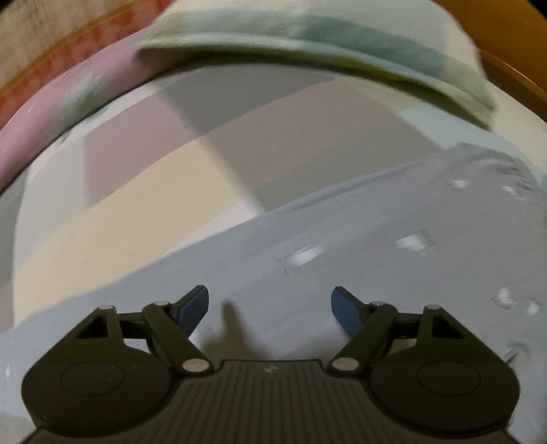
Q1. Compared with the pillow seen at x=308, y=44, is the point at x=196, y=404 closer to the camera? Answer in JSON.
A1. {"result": true}

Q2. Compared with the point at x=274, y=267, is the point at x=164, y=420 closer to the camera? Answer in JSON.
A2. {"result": true}

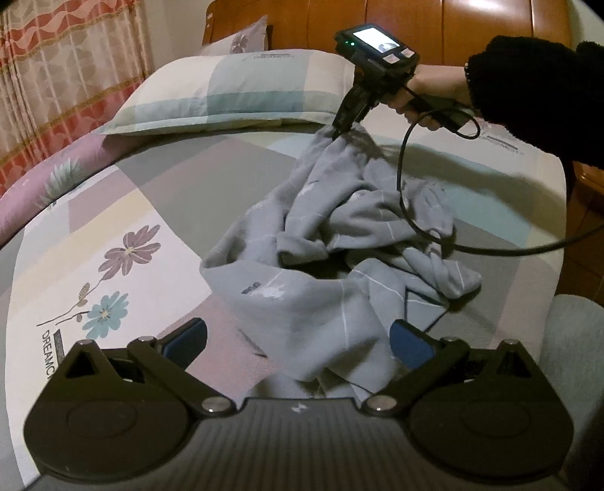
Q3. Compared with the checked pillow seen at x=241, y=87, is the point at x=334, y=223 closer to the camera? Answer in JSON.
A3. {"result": true}

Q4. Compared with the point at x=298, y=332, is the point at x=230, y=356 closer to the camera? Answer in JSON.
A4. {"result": false}

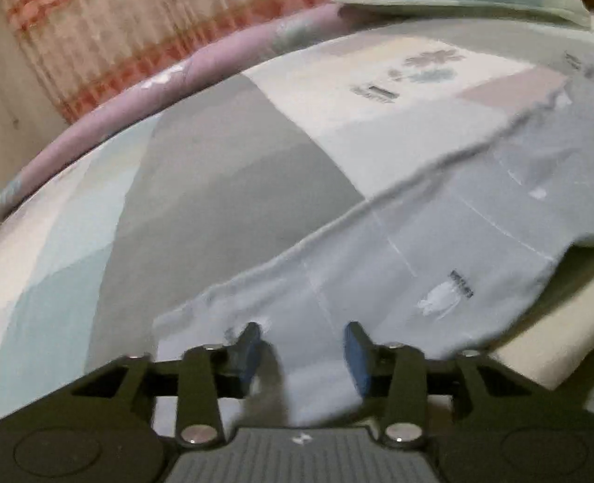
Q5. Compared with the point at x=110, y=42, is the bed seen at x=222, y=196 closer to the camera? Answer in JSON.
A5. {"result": true}

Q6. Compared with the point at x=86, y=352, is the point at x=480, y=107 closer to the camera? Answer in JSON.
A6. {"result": false}

